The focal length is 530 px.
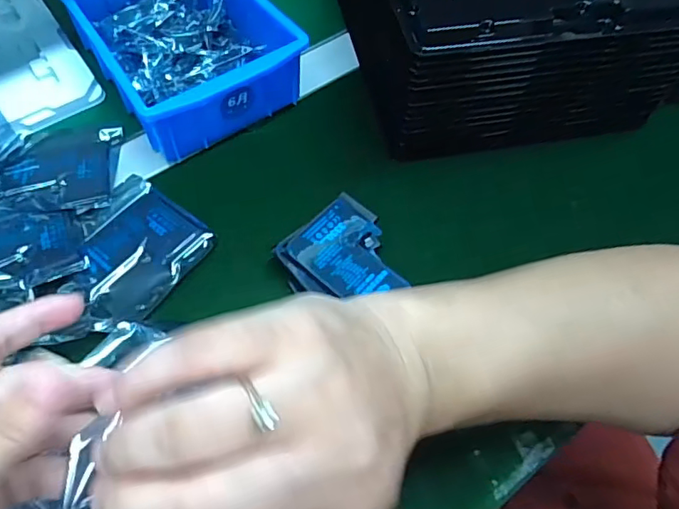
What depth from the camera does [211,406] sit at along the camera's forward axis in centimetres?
13.9

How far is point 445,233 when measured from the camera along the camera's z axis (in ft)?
1.215

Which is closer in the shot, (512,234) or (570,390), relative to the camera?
(570,390)

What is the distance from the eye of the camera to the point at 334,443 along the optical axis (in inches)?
5.84

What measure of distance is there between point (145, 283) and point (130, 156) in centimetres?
11.4

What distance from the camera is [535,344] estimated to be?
8.95 inches

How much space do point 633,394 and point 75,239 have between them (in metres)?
0.326

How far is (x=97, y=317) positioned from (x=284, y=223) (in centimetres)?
13.5

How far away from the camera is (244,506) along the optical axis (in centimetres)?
13.7

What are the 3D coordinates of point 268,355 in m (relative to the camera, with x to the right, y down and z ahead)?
(-0.021, 0.028, 0.154)

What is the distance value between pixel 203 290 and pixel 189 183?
0.088 meters

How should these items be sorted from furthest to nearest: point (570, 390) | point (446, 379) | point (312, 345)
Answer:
1. point (570, 390)
2. point (446, 379)
3. point (312, 345)

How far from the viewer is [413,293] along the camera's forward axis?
0.224 meters

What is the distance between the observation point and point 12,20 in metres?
0.442

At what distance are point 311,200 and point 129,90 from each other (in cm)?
14.8

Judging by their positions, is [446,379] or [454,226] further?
[454,226]

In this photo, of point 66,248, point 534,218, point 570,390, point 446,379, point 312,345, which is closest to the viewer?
point 312,345

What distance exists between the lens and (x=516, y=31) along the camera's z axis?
30.9cm

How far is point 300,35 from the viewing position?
0.366 m

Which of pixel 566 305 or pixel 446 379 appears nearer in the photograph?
pixel 446 379

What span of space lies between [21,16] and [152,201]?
25.2cm

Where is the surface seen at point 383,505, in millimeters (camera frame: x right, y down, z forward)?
(12, 69, 158)

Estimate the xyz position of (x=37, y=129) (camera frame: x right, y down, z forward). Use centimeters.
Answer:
(-24.2, -10.0, 39.6)
